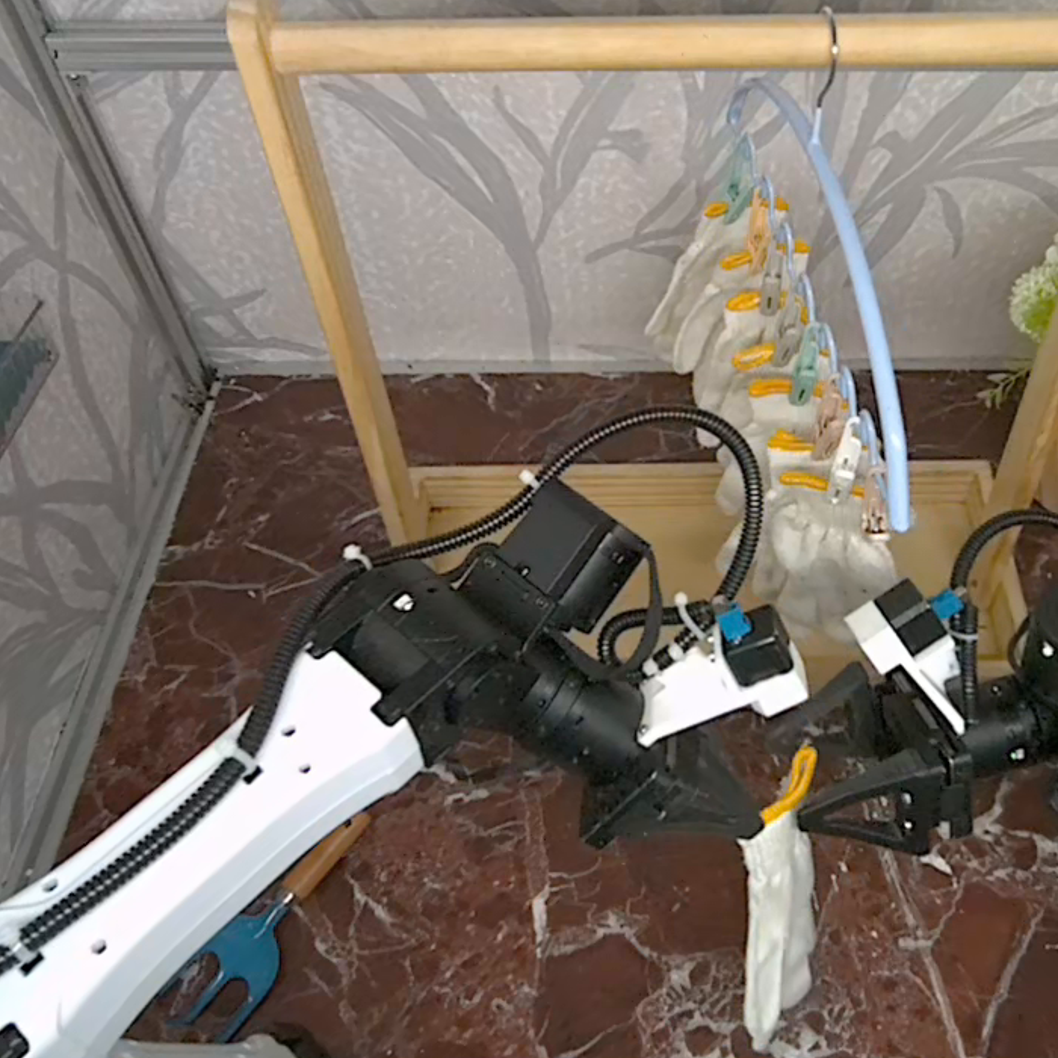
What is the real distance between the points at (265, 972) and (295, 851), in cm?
43.9
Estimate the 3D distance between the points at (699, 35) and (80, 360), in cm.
74.8
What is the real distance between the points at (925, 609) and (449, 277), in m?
0.732
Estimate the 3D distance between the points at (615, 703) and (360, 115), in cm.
68.6
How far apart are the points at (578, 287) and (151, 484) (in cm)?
50.3
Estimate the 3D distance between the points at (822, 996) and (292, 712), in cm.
52.9
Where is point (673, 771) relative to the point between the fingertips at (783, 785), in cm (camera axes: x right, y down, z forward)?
-6.6, -3.6, -10.1
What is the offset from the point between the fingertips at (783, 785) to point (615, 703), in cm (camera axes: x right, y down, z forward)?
-9.7, -6.5, -7.7
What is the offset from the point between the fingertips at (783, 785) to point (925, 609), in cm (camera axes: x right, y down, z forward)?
7.5, -11.1, -4.6
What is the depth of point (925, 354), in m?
1.262
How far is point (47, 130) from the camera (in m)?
0.992
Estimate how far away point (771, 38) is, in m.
0.612
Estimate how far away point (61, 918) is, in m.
0.415
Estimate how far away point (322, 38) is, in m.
0.613
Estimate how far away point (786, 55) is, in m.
0.618
